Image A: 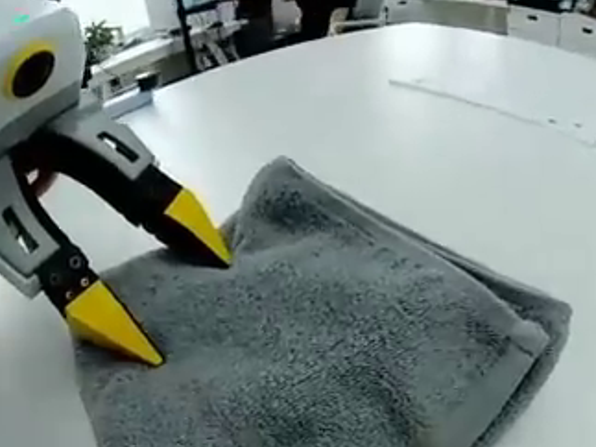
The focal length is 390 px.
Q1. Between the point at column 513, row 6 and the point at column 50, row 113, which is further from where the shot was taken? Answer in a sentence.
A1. Seen from the camera, of the point at column 50, row 113 and the point at column 513, row 6 the further one is the point at column 513, row 6.

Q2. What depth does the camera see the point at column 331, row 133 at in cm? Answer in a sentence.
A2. The point at column 331, row 133 appears at a camera distance of 37.4 centimeters.

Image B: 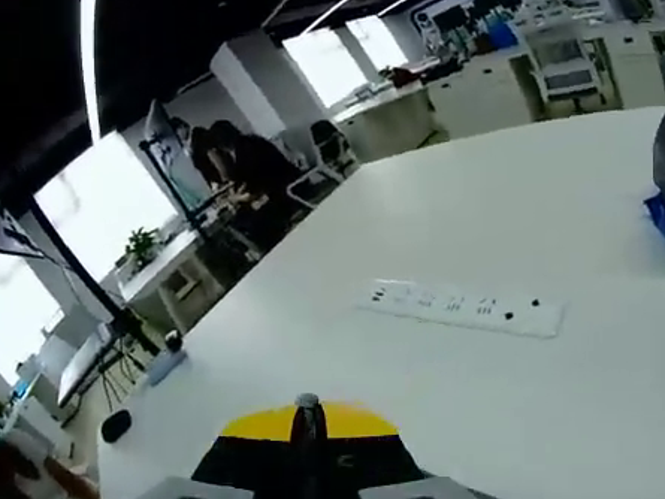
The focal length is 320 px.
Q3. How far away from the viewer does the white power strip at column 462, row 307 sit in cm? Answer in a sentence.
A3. Looking through the camera, the white power strip at column 462, row 307 is about 34.2 centimeters away.

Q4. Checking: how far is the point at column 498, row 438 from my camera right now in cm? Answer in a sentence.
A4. The point at column 498, row 438 is at a depth of 19.6 centimeters.

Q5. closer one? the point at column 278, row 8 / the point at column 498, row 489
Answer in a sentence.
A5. Checking the point at column 278, row 8 against the point at column 498, row 489, the one with less depth is the point at column 498, row 489.

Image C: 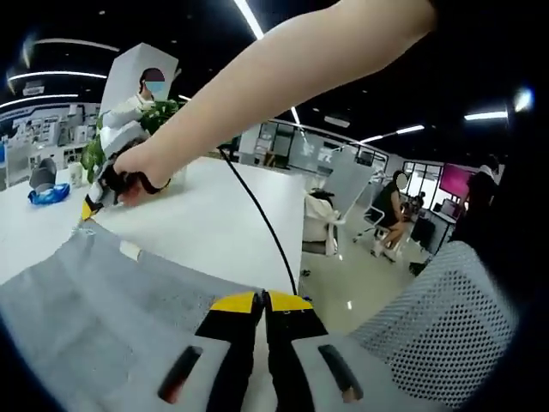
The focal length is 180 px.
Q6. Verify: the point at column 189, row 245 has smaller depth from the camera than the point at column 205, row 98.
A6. No.

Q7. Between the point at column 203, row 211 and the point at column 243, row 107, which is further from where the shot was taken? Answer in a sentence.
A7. Of the pair the point at column 243, row 107 and the point at column 203, row 211, the one farther out is the point at column 203, row 211.

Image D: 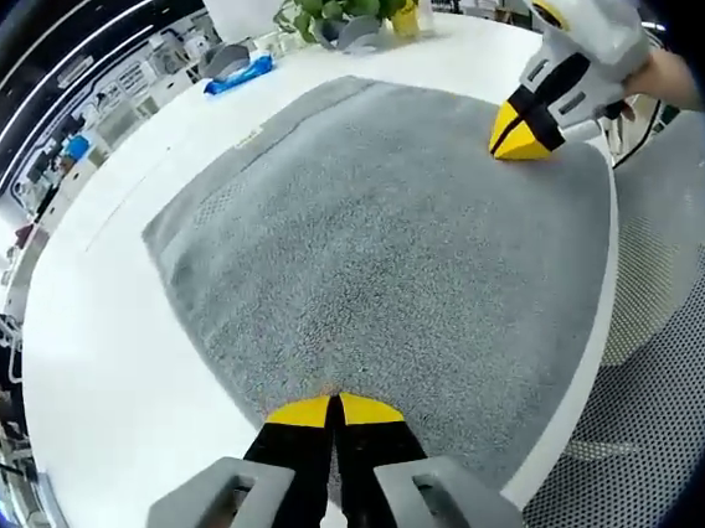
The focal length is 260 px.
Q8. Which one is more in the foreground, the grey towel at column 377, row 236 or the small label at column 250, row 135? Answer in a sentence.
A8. Between the grey towel at column 377, row 236 and the small label at column 250, row 135, the one that comes first in depth is the grey towel.

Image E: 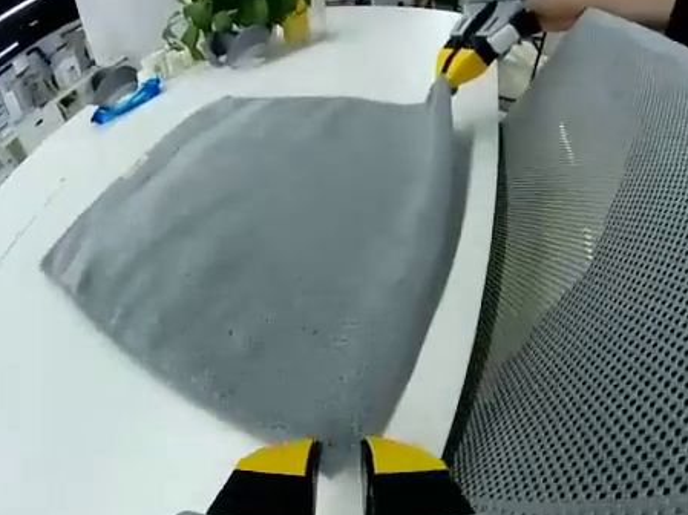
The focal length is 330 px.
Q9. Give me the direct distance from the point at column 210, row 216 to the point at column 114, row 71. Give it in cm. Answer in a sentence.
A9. The point at column 210, row 216 and the point at column 114, row 71 sit about 55.4 centimeters from each other.

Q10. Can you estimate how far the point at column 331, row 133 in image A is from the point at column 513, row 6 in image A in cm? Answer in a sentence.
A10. The 3D distance between the point at column 513, row 6 in image A and the point at column 331, row 133 in image A comes to 262.6 centimeters.

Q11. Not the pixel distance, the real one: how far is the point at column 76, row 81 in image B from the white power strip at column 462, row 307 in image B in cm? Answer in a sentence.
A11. The segment joining the point at column 76, row 81 in image B and the white power strip at column 462, row 307 in image B has a length of 379.1 centimeters.

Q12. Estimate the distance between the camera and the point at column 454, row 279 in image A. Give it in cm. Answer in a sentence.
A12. In camera coordinates, the point at column 454, row 279 in image A has a depth of 14.3 centimeters.

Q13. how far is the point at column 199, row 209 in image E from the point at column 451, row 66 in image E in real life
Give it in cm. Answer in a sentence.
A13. In the real scene, the point at column 451, row 66 in image E and the point at column 199, row 209 in image E are separated by 26.3 centimeters, point to point.

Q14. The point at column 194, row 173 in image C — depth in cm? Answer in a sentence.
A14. The depth of the point at column 194, row 173 in image C is 82.5 centimeters.

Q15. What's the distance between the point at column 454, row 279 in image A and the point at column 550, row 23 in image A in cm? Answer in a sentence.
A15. Going straight from the point at column 454, row 279 in image A to the point at column 550, row 23 in image A covers 271.0 centimeters.

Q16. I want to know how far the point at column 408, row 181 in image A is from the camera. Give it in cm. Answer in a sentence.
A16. From where the picture was taken, the point at column 408, row 181 in image A is about 28.0 centimeters away.

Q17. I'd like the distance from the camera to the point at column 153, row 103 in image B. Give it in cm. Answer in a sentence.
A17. In camera coordinates, the point at column 153, row 103 in image B has a depth of 149.9 centimeters.

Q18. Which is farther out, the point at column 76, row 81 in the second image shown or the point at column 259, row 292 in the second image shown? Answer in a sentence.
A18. Looking at the point at column 76, row 81 in the second image shown and the point at column 259, row 292 in the second image shown, the one further back is the point at column 76, row 81 in the second image shown.

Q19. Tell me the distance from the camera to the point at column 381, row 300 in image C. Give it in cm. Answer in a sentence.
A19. The camera depth at the point at column 381, row 300 in image C is 135.9 centimeters.

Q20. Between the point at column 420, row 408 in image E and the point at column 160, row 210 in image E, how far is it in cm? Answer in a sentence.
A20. The distance of the point at column 160, row 210 in image E from the point at column 420, row 408 in image E is about 25.7 centimeters.

